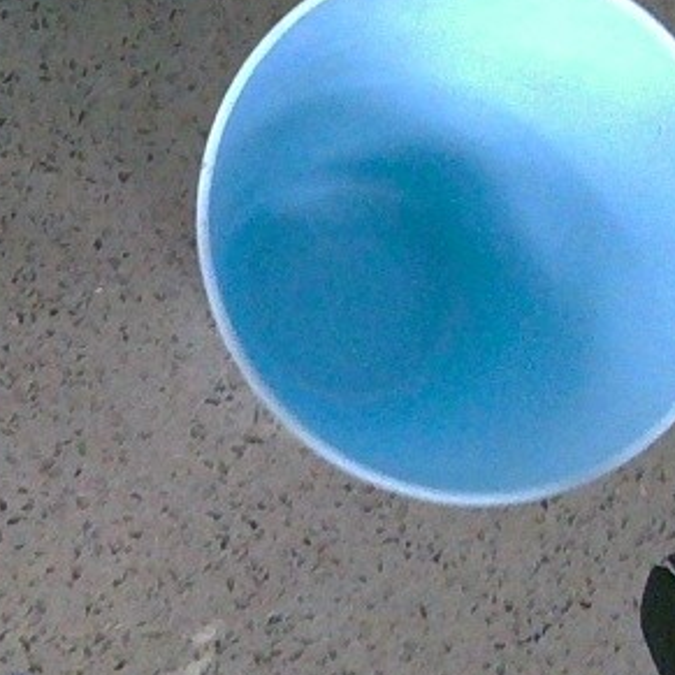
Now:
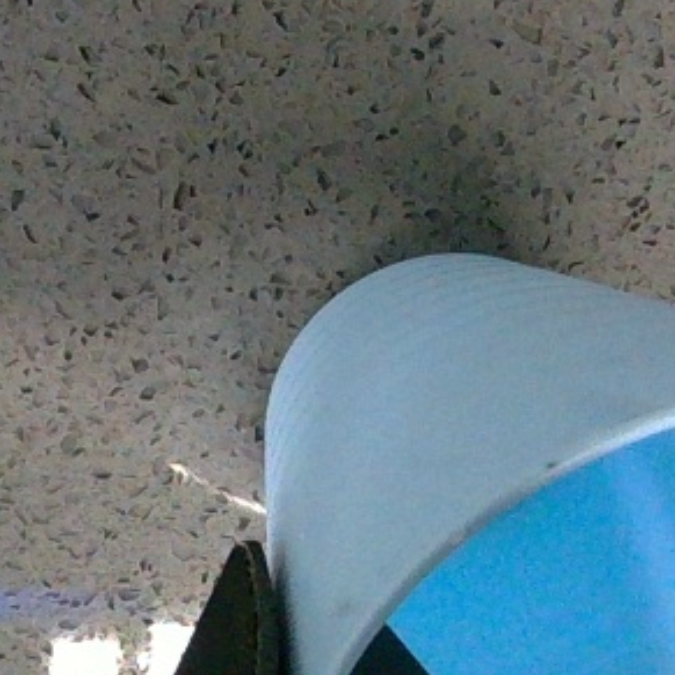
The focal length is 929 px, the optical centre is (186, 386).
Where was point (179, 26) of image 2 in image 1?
out of view
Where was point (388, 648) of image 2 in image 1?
on the gripper
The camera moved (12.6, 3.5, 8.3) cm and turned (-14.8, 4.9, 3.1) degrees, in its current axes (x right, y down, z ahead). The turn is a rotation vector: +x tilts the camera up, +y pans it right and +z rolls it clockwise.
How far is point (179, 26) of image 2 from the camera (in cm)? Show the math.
Match in image 1: out of view, so can't triangulate
Depth ≈ 14.3 cm
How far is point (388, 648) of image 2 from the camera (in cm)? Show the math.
Match in image 1: it moves with the camera, so can't triangulate
Depth ≈ 8.0 cm
